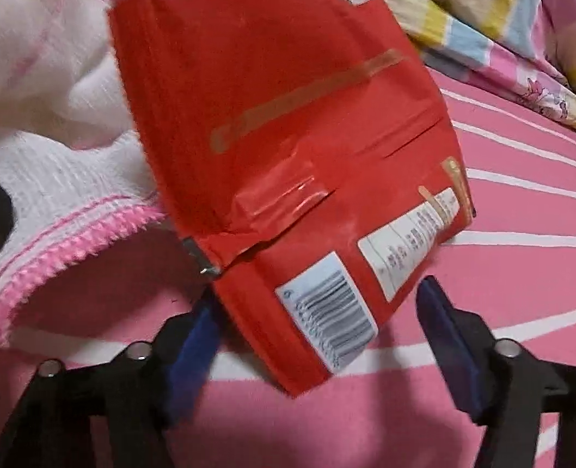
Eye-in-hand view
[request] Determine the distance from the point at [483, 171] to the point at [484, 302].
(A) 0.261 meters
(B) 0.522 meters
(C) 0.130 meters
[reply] C
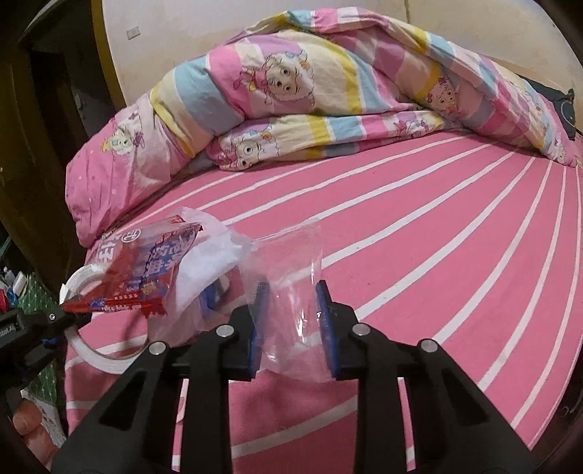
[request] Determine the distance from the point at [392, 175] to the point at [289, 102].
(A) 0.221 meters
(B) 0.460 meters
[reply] A
